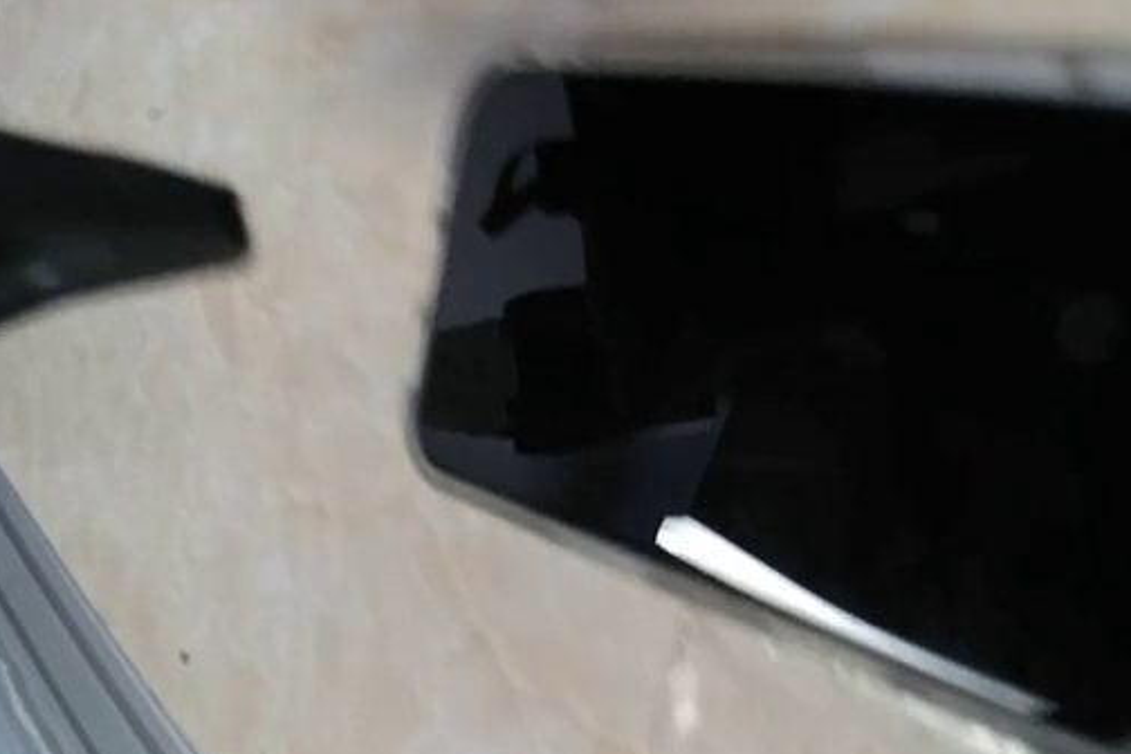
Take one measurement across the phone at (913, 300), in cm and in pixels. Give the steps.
Actual size ≈ 7.1 cm
Opposite edges: (870, 653), (940, 90)
Size in pixels = √((940 - 870)² + (653 - 90)²) = 567 px
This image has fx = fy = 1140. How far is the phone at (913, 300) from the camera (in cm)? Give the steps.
Distance = focal length · actual size / size in pixels = 1140 · 7.1 / 567 = 14.3 cm
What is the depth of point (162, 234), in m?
0.118
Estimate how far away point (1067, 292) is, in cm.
12.2
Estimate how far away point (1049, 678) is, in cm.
12.4
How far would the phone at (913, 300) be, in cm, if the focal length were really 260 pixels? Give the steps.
Distance = focal length · actual size / size in pixels = 260 · 7.1 / 567 = 3.3 cm
